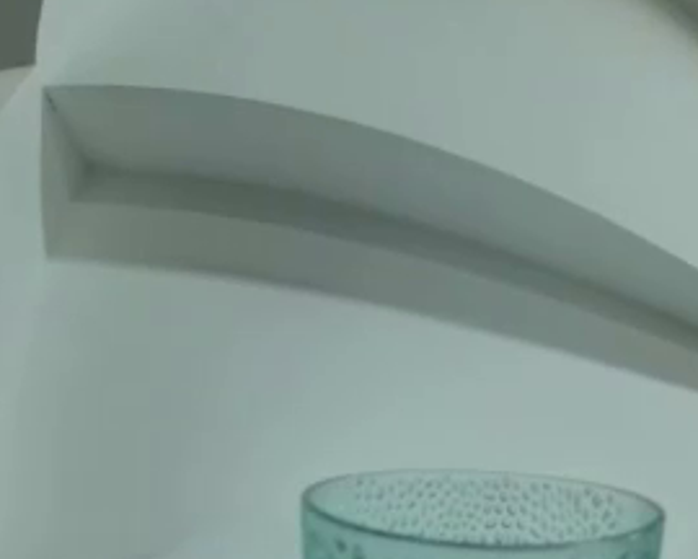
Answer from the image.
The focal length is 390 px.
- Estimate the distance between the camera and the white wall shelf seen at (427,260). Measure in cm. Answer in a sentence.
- The white wall shelf seen at (427,260) has a depth from the camera of 60.4 cm.
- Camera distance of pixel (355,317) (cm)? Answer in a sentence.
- Relative to the camera, pixel (355,317) sits at a depth of 54.5 cm.
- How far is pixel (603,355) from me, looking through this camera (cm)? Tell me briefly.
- Measured from the camera, pixel (603,355) is 57.5 cm away.
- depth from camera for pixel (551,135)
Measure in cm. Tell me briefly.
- The camera's distance to pixel (551,135) comes out to 55.0 cm.
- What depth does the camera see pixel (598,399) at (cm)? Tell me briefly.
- Pixel (598,399) sits 53.4 cm from the camera.
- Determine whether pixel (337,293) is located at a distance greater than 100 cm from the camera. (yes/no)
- No
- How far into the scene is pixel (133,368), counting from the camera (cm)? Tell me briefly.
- Pixel (133,368) sits 48.3 cm from the camera.
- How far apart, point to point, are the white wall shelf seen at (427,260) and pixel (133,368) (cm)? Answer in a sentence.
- The 3D distance between the white wall shelf seen at (427,260) and pixel (133,368) comes to 42.2 cm.
